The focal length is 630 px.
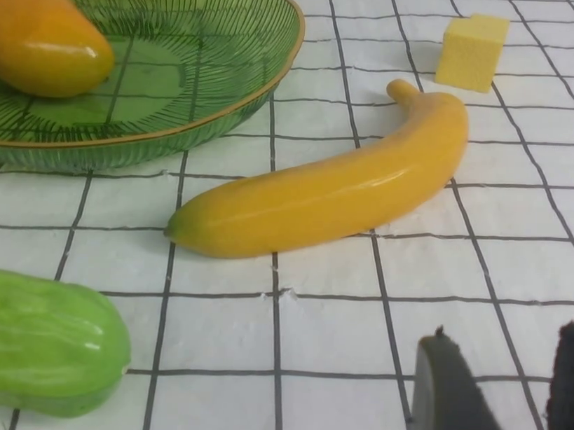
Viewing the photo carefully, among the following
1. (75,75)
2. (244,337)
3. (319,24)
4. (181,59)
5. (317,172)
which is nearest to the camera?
(244,337)

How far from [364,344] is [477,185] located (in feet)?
0.424

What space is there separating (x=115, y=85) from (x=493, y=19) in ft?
0.810

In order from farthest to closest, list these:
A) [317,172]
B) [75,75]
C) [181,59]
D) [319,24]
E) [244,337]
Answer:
[319,24], [181,59], [75,75], [317,172], [244,337]

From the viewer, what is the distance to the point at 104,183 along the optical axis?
335mm

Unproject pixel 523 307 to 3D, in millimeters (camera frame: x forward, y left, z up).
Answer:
(287, -105, -41)

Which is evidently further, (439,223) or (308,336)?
(439,223)

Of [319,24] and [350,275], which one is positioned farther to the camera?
[319,24]

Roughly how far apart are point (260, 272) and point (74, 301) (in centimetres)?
9.6

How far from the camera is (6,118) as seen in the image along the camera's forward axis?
0.372 meters

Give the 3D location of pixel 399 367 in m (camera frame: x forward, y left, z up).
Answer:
(0.260, -0.046, -0.062)

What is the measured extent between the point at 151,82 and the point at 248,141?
8.8 cm

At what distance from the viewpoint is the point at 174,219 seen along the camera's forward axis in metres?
0.297

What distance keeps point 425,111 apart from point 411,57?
4.71 inches

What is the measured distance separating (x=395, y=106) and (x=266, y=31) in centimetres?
10.0

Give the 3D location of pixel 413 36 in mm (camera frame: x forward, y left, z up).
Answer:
(477, -93, 132)

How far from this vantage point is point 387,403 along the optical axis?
0.247 m

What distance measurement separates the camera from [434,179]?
0.317 metres

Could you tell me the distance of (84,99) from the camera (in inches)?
15.39

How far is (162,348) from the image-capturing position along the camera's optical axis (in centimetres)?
25.9

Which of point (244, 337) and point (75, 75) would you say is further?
point (75, 75)

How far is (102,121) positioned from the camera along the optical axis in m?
0.374

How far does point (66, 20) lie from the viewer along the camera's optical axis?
0.361 m
